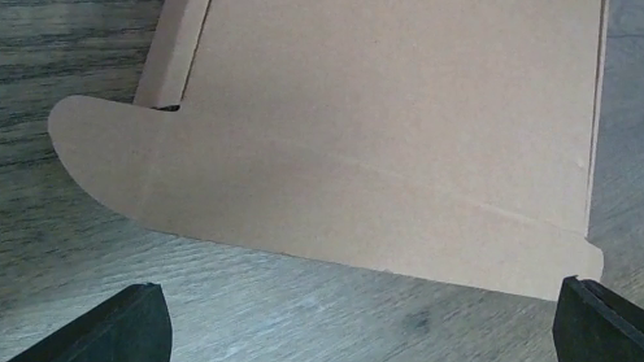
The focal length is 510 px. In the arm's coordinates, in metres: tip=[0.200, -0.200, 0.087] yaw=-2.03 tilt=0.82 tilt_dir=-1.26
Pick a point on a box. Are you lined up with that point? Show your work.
Box: at (375, 57)
Spot straight below the gripper: (205, 259)
Error right in the image ≈ 0.042 m
Error up in the image ≈ 0.063 m
Image right, in the arm's axes = (cos(yaw), sin(yaw)) = (cos(-2.03), sin(-2.03)) = (-0.443, -0.896)
Image up, in the arm's axes = (-sin(yaw), cos(yaw)) = (0.896, -0.443)
Move = error right * image right + error up * image up = 0.042 * (-0.443, -0.896) + 0.063 * (0.896, -0.443) = (0.038, -0.066) m
Goal = tip + move = (0.200, -0.200) + (0.038, -0.066) = (0.238, -0.266) m
Distance to move = sqrt(0.038^2 + (-0.066)^2) = 0.076 m
Lined up (within 0.02 m)? 0.076 >= 0.02, so no
